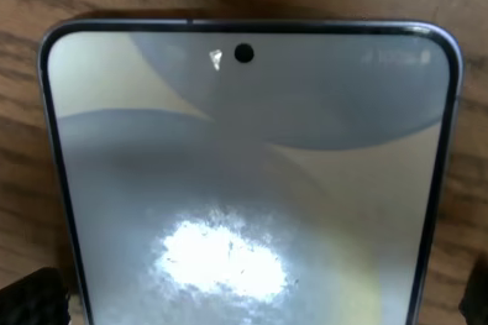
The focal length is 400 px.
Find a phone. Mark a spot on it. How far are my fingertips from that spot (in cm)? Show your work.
Where the fingertips would meet: at (257, 292), depth ≈ 9.5 cm
Phone: at (251, 132), depth ≈ 8.0 cm
Forward = object depth - fingertip depth = 8.0 - 9.5 = -1.5 cm
Right of the fingertips ≈ -0.1 cm
Down from the fingertips ≈ -3.7 cm
Distance = √(forward² + right² + down²) = √((-1.5)² + (-0.1)² + (-3.7)²) = 4.0 cm
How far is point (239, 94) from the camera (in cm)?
7.8
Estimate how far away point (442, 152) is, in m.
0.08
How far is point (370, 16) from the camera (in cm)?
7.5
